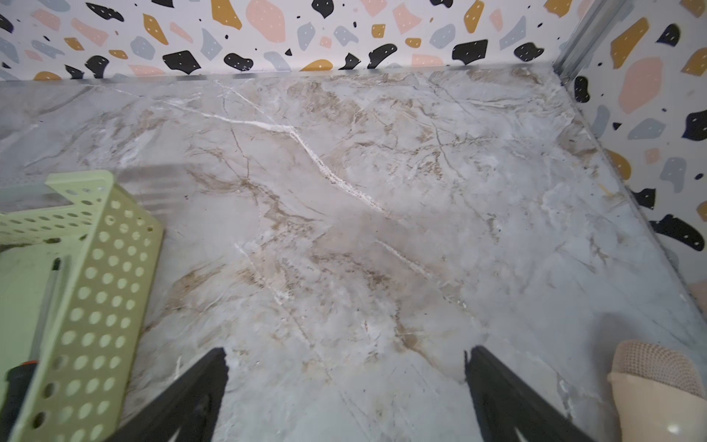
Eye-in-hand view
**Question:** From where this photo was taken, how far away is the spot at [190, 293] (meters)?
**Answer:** 0.26 meters

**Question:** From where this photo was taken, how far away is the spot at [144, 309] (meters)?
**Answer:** 0.25 meters

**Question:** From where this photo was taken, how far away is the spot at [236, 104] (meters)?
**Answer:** 0.38 meters

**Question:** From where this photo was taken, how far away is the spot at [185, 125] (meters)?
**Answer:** 0.37 meters

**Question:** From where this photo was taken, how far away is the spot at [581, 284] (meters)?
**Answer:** 0.25 meters

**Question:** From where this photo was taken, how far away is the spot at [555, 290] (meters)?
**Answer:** 0.25 meters

